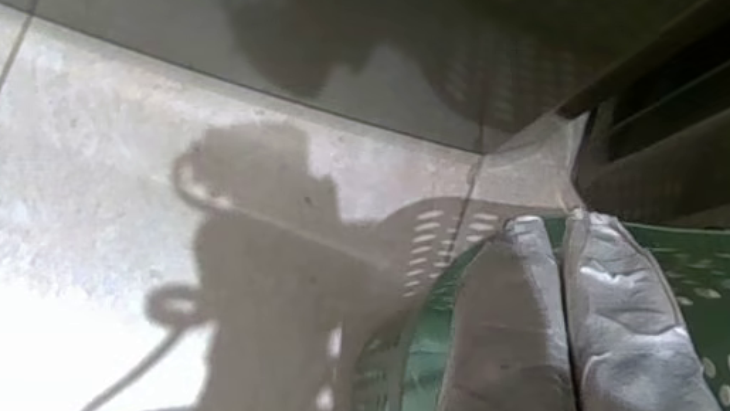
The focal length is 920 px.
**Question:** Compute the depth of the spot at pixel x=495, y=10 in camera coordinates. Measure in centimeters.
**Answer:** Estimated at 40.3 cm.

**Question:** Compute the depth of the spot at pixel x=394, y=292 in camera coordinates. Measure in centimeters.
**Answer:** Estimated at 66.8 cm.

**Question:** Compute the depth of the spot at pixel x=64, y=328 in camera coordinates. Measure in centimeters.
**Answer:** Estimated at 62.7 cm.

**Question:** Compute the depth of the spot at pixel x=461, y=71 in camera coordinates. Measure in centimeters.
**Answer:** Estimated at 48.5 cm.

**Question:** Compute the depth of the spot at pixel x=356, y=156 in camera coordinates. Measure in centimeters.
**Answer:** Estimated at 67.7 cm.

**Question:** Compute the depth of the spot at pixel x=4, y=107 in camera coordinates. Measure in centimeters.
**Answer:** Estimated at 64.5 cm.

